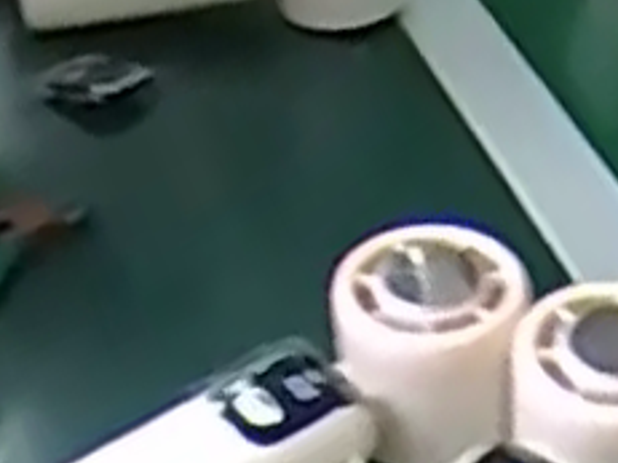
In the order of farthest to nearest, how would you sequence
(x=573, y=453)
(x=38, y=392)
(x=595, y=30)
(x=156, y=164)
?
(x=595, y=30)
(x=156, y=164)
(x=38, y=392)
(x=573, y=453)

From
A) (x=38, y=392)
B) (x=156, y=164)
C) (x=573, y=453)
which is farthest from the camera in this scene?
(x=156, y=164)

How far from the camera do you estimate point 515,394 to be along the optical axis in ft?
1.50

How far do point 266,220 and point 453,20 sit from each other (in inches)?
4.88

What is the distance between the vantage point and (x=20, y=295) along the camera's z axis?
0.57 metres

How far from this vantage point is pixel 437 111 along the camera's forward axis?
706mm

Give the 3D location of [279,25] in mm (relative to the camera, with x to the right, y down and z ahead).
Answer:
(-13, -89, 719)

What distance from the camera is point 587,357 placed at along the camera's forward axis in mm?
457

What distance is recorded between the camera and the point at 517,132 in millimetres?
634

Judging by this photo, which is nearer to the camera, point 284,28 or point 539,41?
point 284,28

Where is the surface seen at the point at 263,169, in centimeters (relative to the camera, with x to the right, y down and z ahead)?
(-1.9, -2.5, 68.6)

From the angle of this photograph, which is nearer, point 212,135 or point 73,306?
point 73,306

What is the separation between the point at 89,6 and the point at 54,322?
0.18 meters

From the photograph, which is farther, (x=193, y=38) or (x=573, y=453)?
(x=193, y=38)

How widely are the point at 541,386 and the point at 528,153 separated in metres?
0.19

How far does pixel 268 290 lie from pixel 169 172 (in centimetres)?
6.9

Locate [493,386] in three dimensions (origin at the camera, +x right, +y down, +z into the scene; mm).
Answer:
(51, 43, 466)

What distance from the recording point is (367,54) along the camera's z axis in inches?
28.47

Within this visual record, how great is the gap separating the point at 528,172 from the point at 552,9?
0.892 ft

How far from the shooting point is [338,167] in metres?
0.69

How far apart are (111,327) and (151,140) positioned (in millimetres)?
102

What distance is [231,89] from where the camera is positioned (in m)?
0.70

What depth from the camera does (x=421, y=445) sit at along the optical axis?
48.1cm
